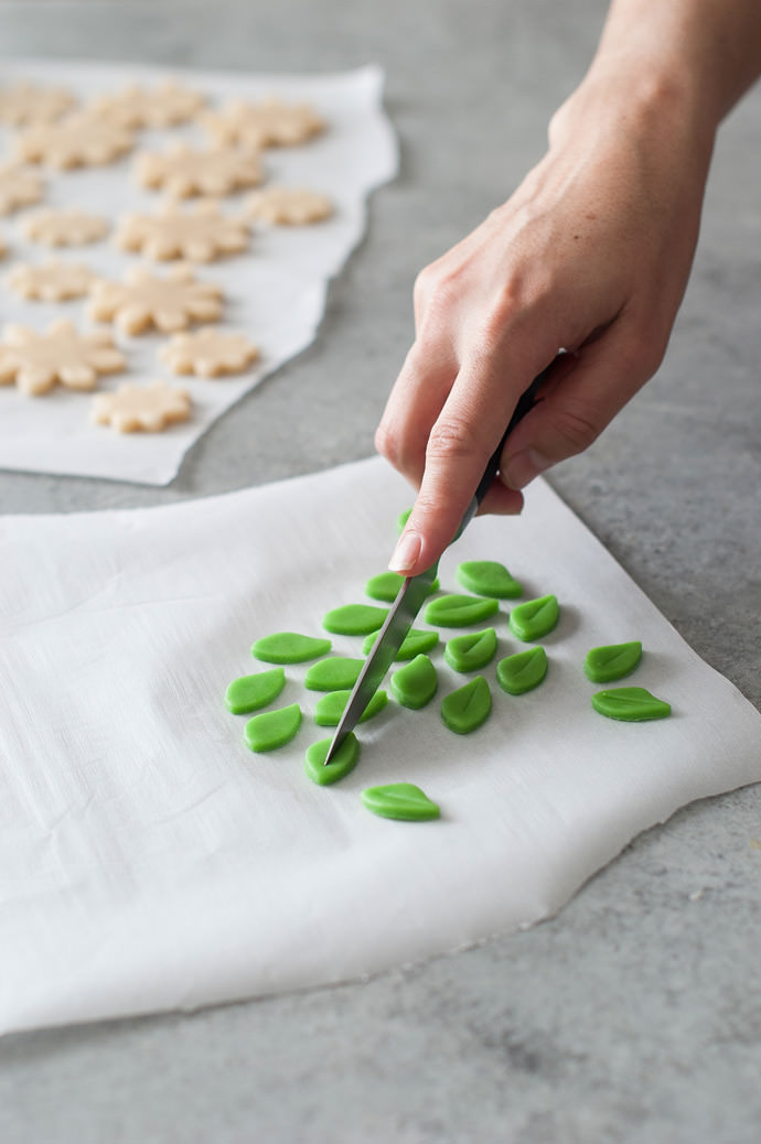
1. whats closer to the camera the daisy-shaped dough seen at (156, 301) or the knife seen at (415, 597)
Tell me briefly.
It's the knife.
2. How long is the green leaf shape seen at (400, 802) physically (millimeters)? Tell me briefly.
Around 23 mm, longest side.
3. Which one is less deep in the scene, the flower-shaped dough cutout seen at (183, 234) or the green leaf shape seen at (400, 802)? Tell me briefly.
The green leaf shape is nearer the lens.
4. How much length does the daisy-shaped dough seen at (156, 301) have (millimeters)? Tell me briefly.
That's around 55 mm.
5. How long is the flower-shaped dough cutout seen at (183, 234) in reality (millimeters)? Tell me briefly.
I make the flower-shaped dough cutout seen at (183, 234) about 59 mm.
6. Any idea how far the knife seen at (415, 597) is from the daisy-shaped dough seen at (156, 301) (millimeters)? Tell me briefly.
Around 249 mm, point to point.
